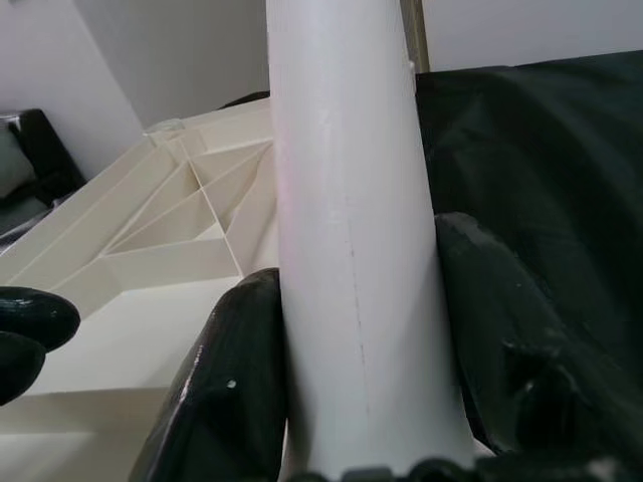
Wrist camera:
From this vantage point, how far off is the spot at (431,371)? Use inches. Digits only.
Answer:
3
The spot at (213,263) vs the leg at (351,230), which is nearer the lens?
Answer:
leg at (351,230)
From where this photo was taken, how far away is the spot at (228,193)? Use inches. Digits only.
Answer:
13
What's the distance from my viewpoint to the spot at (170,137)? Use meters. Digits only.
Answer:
0.46
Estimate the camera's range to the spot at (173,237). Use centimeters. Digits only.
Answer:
32
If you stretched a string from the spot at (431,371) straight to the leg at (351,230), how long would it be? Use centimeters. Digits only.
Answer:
3
